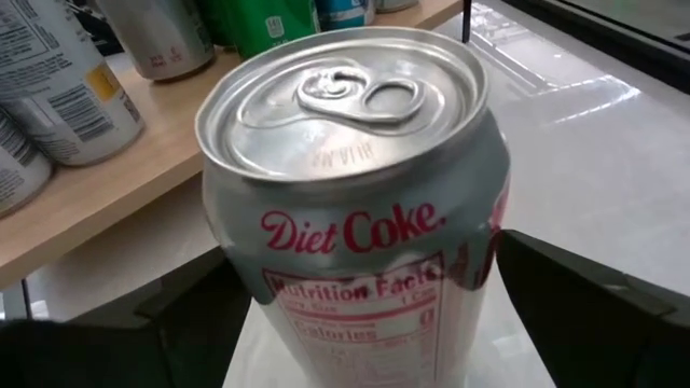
Find the offset of the green Sprite can at <272, 22> from the fingertip point, expressed in the gripper frame. Reply in plain English. The TCP reaches the green Sprite can at <272, 22> after a tool-frame translation of 5.8 cm left, 8.2 cm up and 15.9 cm forward.
how far to the blue can at <339, 17> from gripper tips in each direction
Reply in plain English. To bring the fingertips to the blue can at <339, 17>, the gripper must move 1.5 cm left, 9.1 cm up and 21.7 cm forward.
what correction lines the end effector up with the silver-and-red can at <353, 162>? horizontal and vertical
Reply in plain English. To point right at the silver-and-red can at <353, 162>, I need to shift 0.9 cm left and 4.0 cm up.
What distance separates the silver-and-red can at <353, 162> from the camera? Reply in plain English. From the viewpoint of this photo, the silver-and-red can at <353, 162> is 6.0 cm away.
